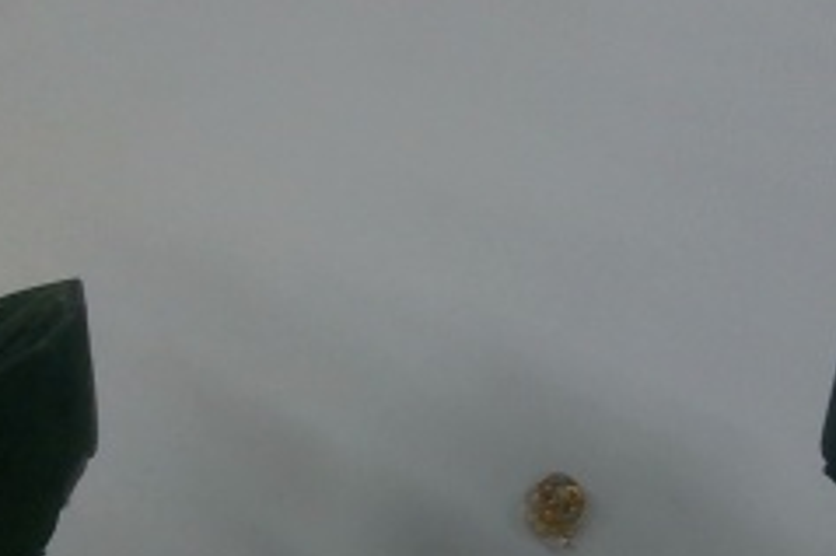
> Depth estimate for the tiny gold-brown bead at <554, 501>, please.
165 millimeters
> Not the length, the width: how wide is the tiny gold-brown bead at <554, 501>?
13 millimeters
